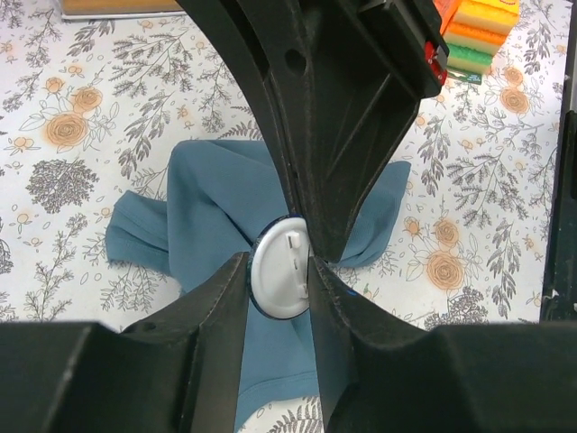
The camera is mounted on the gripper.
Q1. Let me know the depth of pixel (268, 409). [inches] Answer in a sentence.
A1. The camera is separated from pixel (268, 409) by 11.7 inches.

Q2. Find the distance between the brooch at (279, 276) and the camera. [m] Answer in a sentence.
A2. From the viewpoint of this photo, the brooch at (279, 276) is 0.141 meters away.

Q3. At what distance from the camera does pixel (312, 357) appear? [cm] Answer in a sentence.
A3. Pixel (312, 357) lies at roughly 29.3 centimeters from the camera.

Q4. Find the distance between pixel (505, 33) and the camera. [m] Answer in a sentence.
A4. The estimated depth of pixel (505, 33) from the camera is 0.417 meters.

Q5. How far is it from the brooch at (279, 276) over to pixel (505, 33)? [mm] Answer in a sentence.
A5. The distance from the brooch at (279, 276) to pixel (505, 33) is 455 millimeters.

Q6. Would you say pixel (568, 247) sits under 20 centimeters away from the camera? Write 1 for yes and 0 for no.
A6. 0

